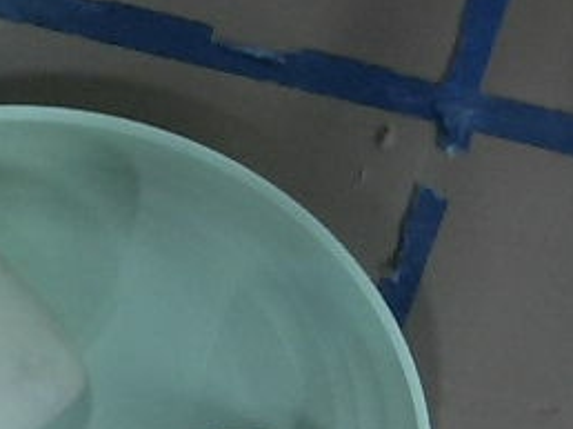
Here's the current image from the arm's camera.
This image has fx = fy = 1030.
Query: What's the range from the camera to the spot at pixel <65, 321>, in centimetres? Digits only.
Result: 25.8
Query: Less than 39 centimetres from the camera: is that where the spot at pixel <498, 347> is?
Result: yes
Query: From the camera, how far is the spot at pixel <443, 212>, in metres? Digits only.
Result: 0.269
